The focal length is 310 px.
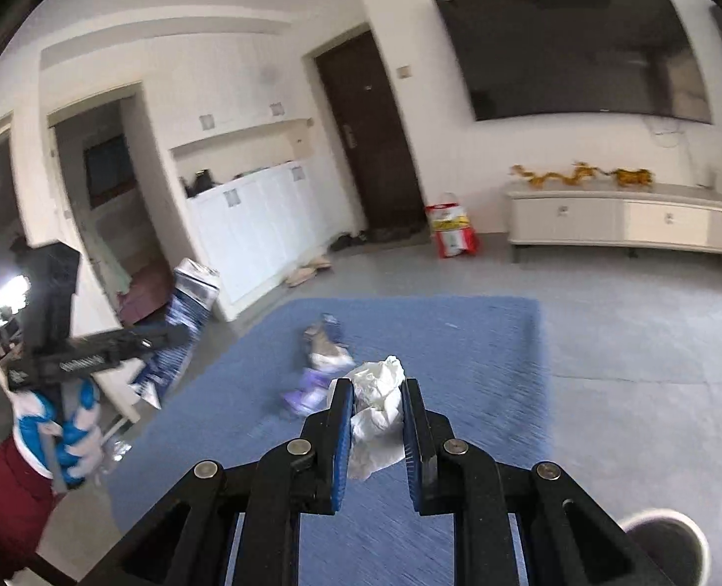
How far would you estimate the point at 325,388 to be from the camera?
0.381m

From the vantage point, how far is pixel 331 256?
8.972ft

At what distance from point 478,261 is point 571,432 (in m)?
1.249

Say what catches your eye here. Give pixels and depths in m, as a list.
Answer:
- crumpled white tissue [378, 408]: 0.102 m
- purple wrapper [308, 392]: 0.367 m

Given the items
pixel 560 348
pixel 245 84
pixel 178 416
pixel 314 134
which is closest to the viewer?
pixel 178 416

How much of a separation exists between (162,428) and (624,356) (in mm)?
1281

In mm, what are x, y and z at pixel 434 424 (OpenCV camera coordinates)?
(23, 41, 88)

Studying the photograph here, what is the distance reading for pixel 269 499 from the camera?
0.173ft

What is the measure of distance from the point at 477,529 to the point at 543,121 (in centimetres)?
189.7

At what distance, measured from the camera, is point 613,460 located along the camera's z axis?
47.2cm

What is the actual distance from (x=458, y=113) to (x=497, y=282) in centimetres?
105.8

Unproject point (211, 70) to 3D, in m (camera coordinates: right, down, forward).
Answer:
(-1.228, -1.812, 1.763)

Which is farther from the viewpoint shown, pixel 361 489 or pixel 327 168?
pixel 327 168

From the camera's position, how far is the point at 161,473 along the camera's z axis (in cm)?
31.5

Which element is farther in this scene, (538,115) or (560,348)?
(538,115)

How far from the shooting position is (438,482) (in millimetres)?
65

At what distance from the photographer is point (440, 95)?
1570mm

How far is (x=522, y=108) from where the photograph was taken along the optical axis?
1301 mm
